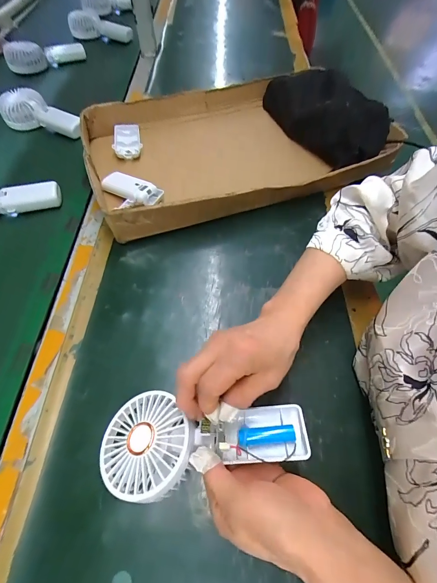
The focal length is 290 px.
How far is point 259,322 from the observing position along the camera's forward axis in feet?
0.862

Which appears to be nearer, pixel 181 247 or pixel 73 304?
pixel 73 304

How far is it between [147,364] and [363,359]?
9.70 inches

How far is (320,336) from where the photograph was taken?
359mm

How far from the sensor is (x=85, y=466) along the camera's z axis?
0.929 ft

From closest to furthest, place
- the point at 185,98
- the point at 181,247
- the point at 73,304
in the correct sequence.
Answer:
the point at 73,304
the point at 181,247
the point at 185,98

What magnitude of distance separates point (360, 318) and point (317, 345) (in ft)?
0.223

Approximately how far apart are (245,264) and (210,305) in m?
0.083

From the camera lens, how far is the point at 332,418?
12.29 inches

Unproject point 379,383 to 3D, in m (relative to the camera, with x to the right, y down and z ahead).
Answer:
(0.148, 0.084, 0.262)

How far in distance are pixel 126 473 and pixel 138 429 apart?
0.033 m

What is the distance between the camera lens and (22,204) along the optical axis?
1.492 feet

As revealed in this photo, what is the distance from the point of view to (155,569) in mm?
249

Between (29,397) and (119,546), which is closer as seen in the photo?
(119,546)

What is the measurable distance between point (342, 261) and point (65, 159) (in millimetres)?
531

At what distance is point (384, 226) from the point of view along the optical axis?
30.5 cm

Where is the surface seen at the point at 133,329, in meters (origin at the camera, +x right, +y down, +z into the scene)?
(-0.106, 0.047, 0.356)

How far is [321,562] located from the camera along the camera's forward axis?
0.586 ft

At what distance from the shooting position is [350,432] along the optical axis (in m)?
0.303

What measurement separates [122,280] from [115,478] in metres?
0.236

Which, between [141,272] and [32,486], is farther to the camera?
[141,272]

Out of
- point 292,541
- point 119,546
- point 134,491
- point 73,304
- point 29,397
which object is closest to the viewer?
point 292,541

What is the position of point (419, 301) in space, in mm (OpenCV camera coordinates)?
(175, 9, 249)
